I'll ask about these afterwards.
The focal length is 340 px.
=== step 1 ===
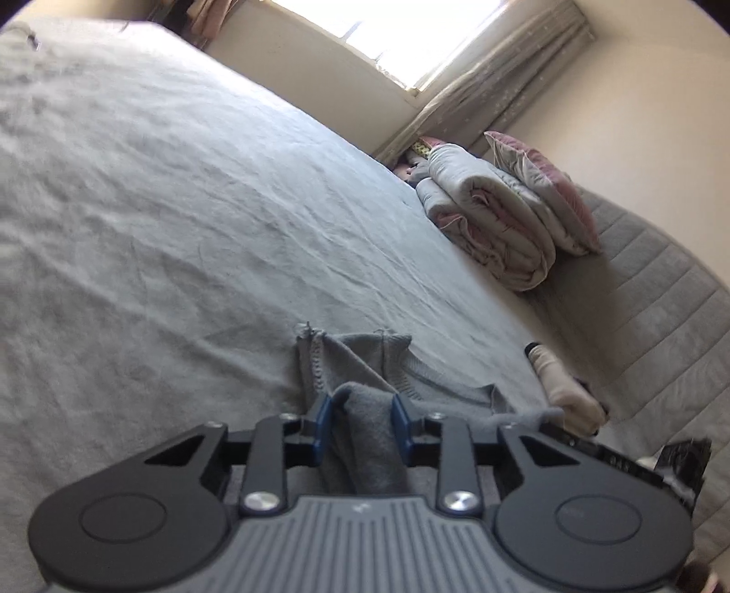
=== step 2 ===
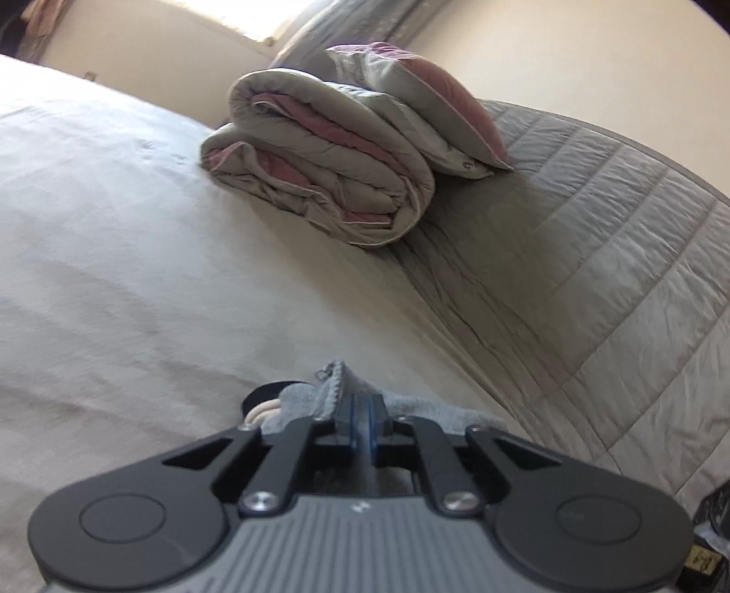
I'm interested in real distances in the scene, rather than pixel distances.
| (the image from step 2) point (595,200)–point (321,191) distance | 22.5 inches. |
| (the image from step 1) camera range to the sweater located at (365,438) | 5.5 inches. |
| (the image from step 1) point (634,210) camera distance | 41.6 inches. |
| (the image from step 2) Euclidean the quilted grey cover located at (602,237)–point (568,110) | 20.2 inches. |
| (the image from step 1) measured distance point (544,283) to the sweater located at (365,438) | 49.8 inches. |
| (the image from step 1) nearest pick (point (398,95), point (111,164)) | Point (111,164). |
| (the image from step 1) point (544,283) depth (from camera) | 46.2 inches. |
